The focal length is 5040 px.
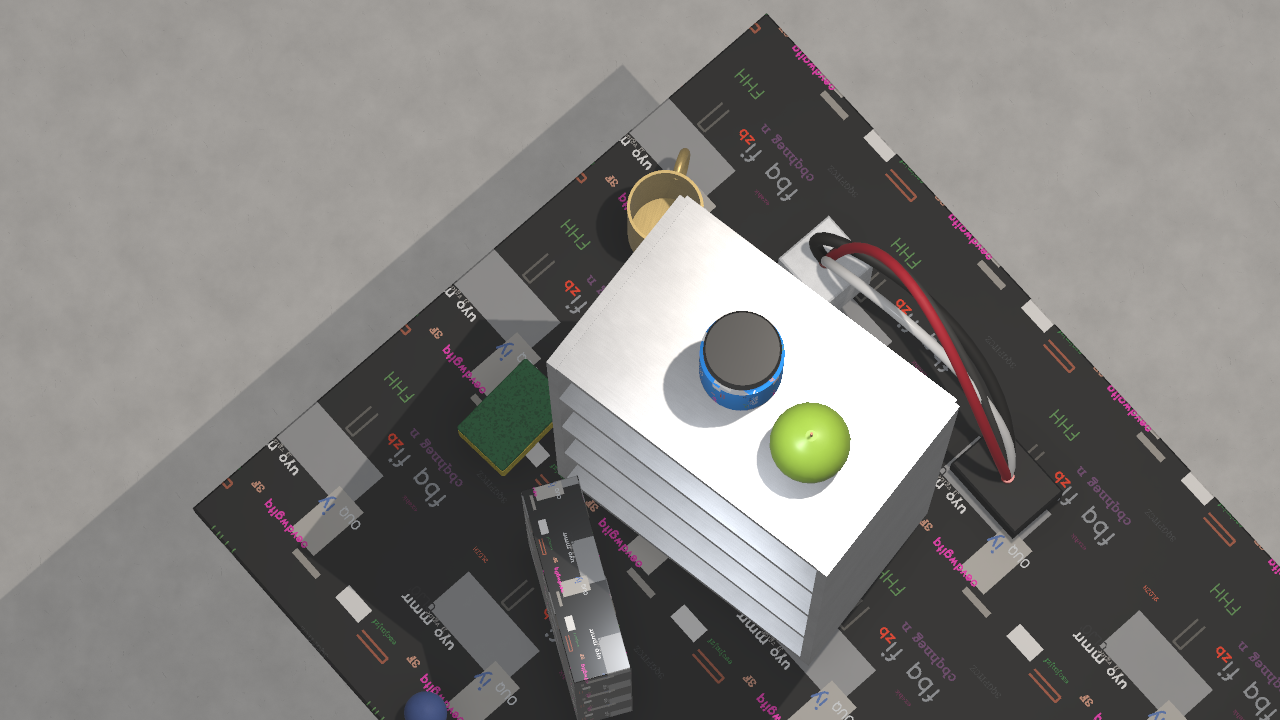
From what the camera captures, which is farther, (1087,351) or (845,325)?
(1087,351)

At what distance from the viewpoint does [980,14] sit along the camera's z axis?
6.04 meters

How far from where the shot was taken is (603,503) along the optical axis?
504.8 cm

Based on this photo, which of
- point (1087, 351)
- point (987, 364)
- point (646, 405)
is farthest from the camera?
point (1087, 351)

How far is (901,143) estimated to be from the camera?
6.00 meters

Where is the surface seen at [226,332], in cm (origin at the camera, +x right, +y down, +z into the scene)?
(-48.9, -3.3, 596.0)

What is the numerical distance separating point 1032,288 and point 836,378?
1.48m

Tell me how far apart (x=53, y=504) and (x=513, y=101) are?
0.73m

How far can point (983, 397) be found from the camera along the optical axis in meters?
4.94

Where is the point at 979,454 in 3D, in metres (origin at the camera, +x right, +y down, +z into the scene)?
(0.339, 0.094, 5.034)

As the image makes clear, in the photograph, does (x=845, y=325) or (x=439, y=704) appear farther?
(x=439, y=704)

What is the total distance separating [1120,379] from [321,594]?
50.49 inches

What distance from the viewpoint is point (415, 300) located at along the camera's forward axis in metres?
5.97

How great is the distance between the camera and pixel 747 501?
14.755ft

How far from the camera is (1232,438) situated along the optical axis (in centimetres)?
593.0

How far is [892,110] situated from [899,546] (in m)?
1.10

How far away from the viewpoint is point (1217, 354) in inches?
234.27
